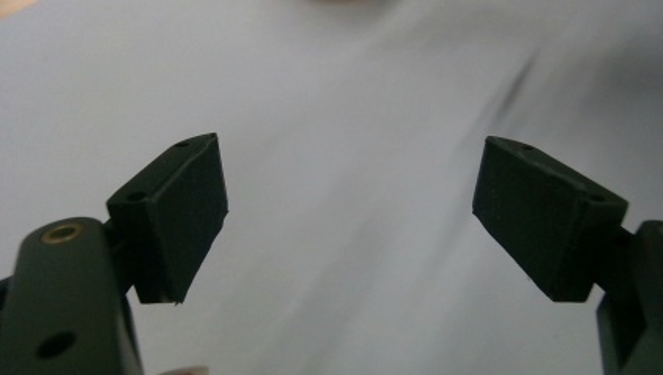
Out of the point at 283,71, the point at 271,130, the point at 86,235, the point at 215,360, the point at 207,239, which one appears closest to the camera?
the point at 86,235

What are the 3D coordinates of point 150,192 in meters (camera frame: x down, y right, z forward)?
(0.001, -0.038, 0.070)

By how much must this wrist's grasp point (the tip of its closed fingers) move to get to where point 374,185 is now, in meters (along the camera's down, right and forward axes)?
(0.003, 0.021, 0.095)

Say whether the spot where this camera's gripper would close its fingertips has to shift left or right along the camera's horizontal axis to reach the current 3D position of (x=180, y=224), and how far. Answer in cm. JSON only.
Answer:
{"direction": "left", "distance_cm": 4.0}

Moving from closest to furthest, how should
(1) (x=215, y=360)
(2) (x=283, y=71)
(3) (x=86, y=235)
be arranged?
(3) (x=86, y=235), (1) (x=215, y=360), (2) (x=283, y=71)

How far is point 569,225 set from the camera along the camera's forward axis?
0.073 metres

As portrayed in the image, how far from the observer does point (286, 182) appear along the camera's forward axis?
0.204 m

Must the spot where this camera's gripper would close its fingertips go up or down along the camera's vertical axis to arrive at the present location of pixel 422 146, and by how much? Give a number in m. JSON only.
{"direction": "up", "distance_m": 0.022}

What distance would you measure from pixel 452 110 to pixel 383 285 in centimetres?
12.9

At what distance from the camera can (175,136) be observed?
0.221 meters

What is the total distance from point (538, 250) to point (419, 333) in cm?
10.0

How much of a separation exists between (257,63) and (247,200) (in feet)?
0.370

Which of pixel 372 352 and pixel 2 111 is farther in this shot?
pixel 2 111

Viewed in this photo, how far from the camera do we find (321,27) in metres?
0.268

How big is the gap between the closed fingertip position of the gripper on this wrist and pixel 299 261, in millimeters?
89

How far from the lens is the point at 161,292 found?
76 mm

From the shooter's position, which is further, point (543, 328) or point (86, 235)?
point (543, 328)

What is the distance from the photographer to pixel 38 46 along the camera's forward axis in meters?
0.262

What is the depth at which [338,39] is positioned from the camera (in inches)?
10.29

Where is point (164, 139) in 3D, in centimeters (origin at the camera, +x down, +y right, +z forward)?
(-3.1, -10.8, 22.0)

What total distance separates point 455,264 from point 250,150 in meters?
0.138

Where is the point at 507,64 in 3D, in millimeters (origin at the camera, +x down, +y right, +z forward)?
(-91, 130, 249)

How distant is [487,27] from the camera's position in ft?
0.882

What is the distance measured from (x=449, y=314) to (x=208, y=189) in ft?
0.442

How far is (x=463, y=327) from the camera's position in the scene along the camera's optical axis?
16.6 centimetres

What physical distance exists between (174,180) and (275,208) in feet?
0.393
